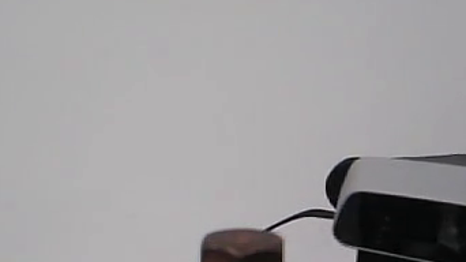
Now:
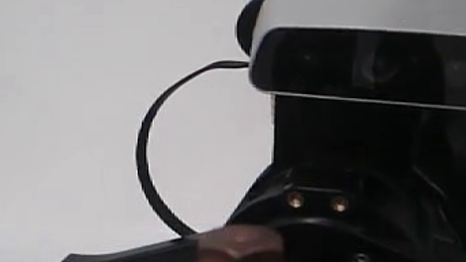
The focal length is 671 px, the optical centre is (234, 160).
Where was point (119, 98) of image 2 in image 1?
[202, 222]
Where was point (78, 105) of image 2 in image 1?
[163, 225]
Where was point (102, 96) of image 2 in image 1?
[186, 218]
